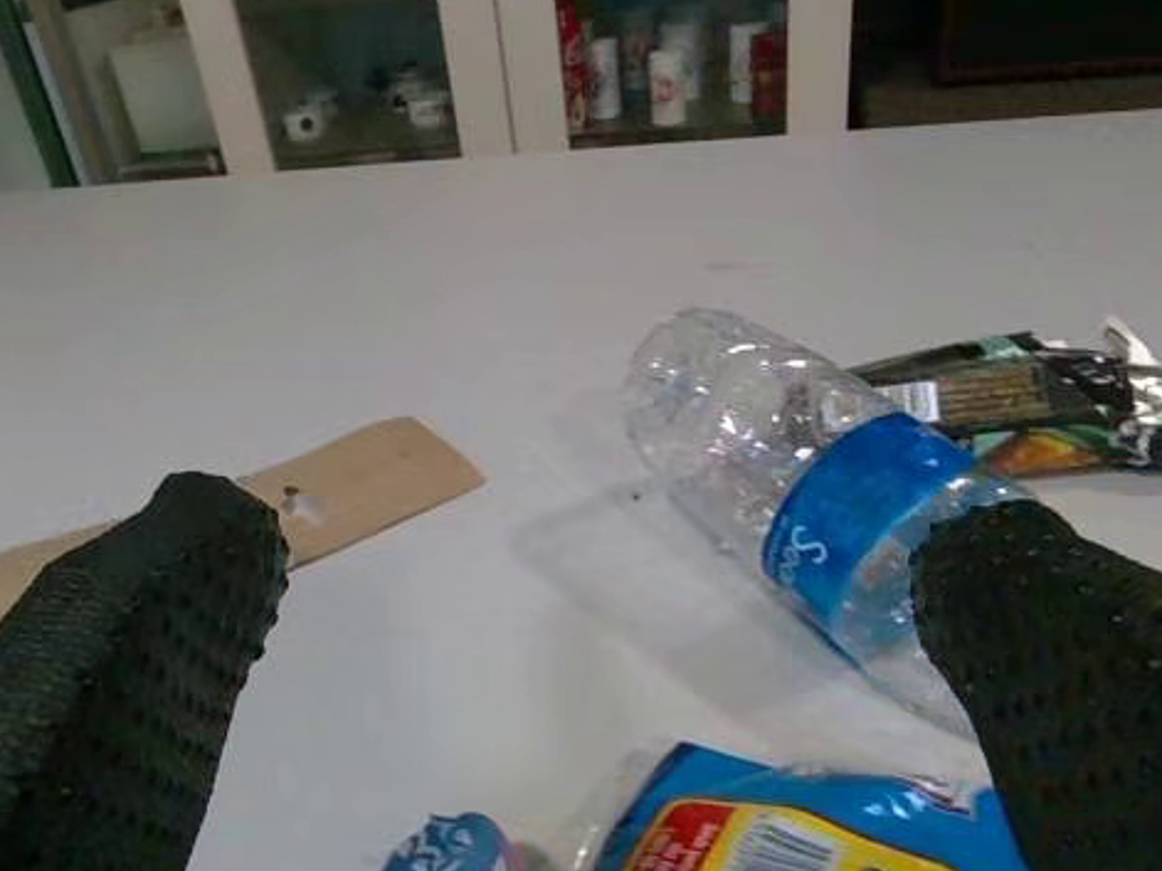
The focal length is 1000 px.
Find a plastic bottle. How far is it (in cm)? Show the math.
Location: (832, 516)
Opposite edges: (775, 582), (897, 406)
Size in the image = √((897 - 775)² + (582 - 406)²) = 214 px
Real size ≈ 4.8 cm
Depth = focal length · real size / size in the image = 1000 · 4.8 / 214 = 22.4 cm
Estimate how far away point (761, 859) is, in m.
0.153
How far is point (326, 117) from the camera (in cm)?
111.0
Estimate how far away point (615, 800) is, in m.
0.198
